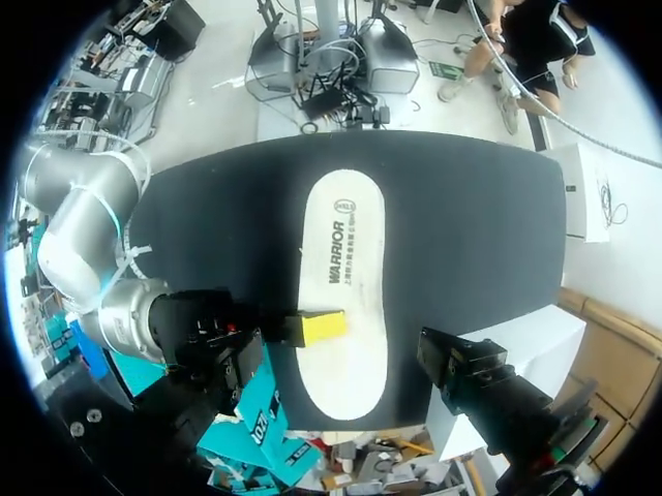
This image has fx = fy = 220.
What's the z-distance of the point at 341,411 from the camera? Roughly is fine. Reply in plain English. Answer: Approximately 183 millimetres.
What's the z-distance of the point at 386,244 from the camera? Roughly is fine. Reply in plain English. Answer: Approximately 354 millimetres.
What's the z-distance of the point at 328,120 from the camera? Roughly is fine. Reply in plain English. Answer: Approximately 897 millimetres.
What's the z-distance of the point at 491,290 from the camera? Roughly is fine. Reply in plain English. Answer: Approximately 367 millimetres.
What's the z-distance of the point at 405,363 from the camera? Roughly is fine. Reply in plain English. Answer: Approximately 396 millimetres.
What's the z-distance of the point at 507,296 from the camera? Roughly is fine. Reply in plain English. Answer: Approximately 369 millimetres.
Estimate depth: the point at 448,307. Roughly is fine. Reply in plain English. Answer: Around 374 millimetres.
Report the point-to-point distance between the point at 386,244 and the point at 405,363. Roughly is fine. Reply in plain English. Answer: About 248 millimetres.
